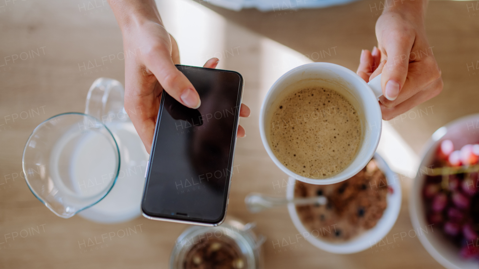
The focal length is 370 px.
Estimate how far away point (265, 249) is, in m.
0.45
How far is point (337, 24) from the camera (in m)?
0.45
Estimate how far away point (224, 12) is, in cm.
45.0
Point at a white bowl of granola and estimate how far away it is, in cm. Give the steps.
Position in the image: (340, 210)
Edges: (296, 227), (400, 192)
Apparent size = sqrt((400 - 296)^2 + (227 - 192)^2) = 110 px
Actual size ≈ 12.6 cm
Depth = focal length * actual size / apparent size = 370 * 12.6 / 110 = 42.4 cm
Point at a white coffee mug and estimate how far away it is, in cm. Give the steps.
Position in the image: (337, 83)
Edges: (274, 83), (379, 137)
Apparent size = sqrt((379 - 274)^2 + (137 - 83)^2) = 118 px
Actual size ≈ 9.9 cm
Depth = focal length * actual size / apparent size = 370 * 9.9 / 118 = 31.0 cm
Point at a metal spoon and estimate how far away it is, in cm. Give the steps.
Position in the image: (274, 201)
Edges: (245, 202), (327, 200)
Apparent size = sqrt((327 - 245)^2 + (202 - 200)^2) = 82 px
Actual size ≈ 9.4 cm
Depth = focal length * actual size / apparent size = 370 * 9.4 / 82 = 42.4 cm
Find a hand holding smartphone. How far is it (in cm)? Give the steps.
Position in the image: (194, 151)
Edges: (175, 221), (217, 69)
Apparent size = sqrt((217 - 175)^2 + (221 - 69)^2) = 158 px
Actual size ≈ 14.2 cm
Depth = focal length * actual size / apparent size = 370 * 14.2 / 158 = 33.3 cm
